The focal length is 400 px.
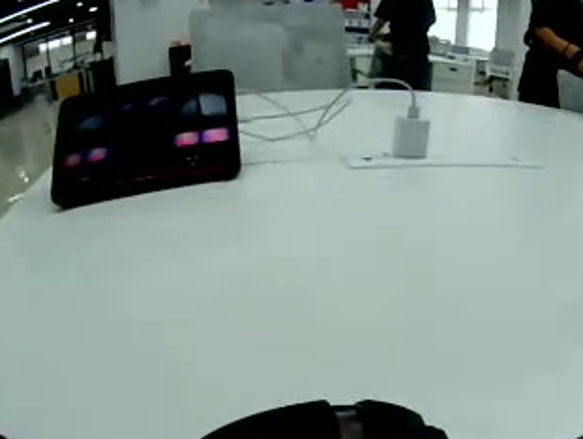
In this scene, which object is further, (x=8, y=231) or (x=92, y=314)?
(x=8, y=231)

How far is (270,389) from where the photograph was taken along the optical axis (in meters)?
0.191

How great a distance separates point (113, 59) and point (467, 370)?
5.093 m

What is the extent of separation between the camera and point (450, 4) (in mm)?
5497

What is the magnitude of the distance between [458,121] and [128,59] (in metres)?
4.480

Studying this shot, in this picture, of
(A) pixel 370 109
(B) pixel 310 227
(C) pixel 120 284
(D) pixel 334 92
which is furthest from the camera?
(D) pixel 334 92

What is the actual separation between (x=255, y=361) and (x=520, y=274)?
0.696 feet

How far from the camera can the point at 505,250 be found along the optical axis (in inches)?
11.94

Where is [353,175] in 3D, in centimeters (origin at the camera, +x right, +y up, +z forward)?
(7.1, 5.2, 45.7)

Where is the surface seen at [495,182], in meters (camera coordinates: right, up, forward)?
(0.249, 0.054, 0.445)

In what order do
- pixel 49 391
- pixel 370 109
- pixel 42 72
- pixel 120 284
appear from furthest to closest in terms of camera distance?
pixel 42 72, pixel 370 109, pixel 120 284, pixel 49 391

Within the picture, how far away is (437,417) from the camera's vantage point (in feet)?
0.550

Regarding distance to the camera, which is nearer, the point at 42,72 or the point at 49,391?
the point at 49,391

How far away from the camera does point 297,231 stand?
33.9 cm

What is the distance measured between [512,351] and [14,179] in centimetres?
406.0

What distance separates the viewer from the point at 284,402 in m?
0.183

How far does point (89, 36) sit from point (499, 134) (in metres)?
5.467

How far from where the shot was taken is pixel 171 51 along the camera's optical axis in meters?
4.297

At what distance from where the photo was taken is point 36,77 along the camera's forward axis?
443.7cm

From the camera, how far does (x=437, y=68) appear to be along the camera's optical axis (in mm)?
3712

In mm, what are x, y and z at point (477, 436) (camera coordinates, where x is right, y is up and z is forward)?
(89, -102, 155)

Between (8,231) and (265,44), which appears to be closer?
(8,231)

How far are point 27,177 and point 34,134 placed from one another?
1.237 metres
